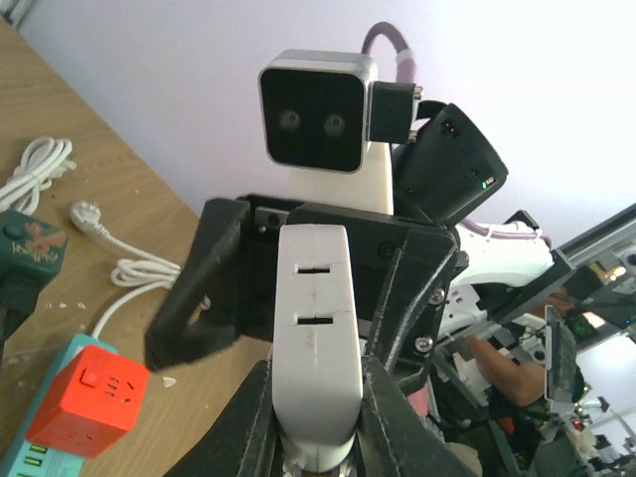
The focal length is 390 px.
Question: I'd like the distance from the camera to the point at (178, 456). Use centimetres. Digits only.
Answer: 42.4

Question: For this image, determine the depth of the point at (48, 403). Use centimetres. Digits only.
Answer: 30.6

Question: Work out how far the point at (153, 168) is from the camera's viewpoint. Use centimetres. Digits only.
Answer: 77.7

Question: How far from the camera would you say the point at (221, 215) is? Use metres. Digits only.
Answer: 0.160

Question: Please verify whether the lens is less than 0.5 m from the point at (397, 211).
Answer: Yes.

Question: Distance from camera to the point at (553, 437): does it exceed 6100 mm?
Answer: No.

